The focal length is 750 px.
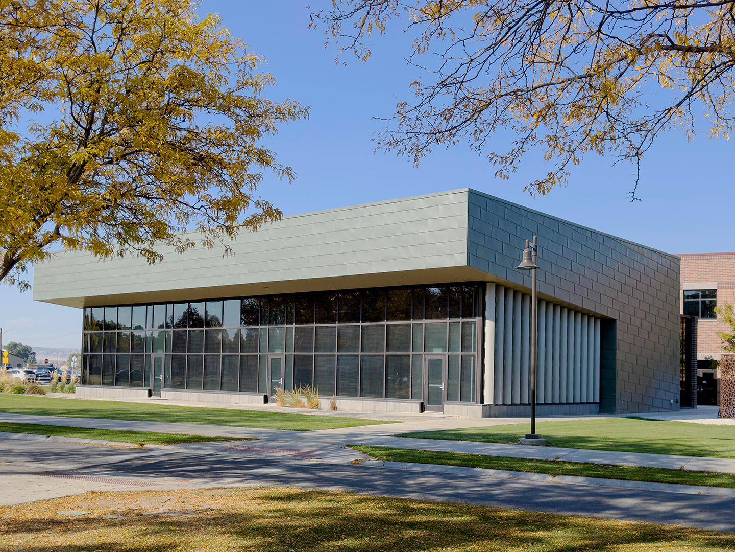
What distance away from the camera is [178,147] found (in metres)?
12.4

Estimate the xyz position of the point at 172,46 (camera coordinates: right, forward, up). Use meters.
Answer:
(-3.17, 12.21, 3.73)

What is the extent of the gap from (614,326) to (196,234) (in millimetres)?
19602

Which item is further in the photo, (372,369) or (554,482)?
(372,369)

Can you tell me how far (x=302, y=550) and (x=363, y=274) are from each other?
22045 mm

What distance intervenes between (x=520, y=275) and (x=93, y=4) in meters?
19.4

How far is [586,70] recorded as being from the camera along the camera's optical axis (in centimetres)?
933

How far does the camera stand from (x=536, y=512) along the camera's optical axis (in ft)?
29.6

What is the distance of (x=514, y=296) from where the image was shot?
29.4m

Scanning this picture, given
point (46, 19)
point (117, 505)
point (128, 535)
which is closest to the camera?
point (128, 535)

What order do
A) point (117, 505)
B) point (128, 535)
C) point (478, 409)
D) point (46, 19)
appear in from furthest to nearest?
point (478, 409) > point (46, 19) > point (117, 505) > point (128, 535)

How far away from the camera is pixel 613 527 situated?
812 centimetres

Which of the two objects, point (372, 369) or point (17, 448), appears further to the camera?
point (372, 369)

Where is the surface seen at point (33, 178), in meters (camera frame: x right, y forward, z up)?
(-4.83, 10.81, 1.41)

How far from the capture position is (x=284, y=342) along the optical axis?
3473cm

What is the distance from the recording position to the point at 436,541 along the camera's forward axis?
703cm

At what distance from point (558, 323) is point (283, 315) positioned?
12.4 metres

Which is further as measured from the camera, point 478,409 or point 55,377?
point 55,377

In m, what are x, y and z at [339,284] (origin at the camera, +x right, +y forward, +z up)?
(-1.16, 31.25, -0.35)

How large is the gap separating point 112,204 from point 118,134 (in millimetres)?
1137

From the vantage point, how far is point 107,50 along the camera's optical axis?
38.9 ft

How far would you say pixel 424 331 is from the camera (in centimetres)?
2984

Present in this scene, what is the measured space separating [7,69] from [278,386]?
82.3ft
